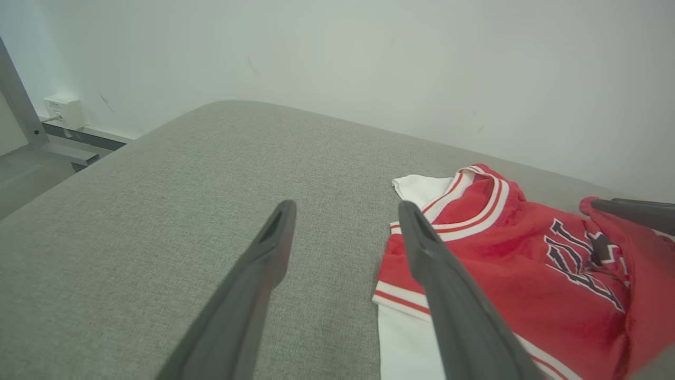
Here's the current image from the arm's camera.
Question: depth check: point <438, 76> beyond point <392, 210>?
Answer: yes

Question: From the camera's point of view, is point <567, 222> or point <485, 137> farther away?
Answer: point <485, 137>

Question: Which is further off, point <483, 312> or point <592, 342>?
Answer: point <592, 342>

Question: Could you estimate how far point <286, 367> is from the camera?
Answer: 6.3 inches

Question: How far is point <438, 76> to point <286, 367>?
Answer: 23.7 inches

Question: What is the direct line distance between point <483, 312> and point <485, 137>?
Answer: 26.3 inches

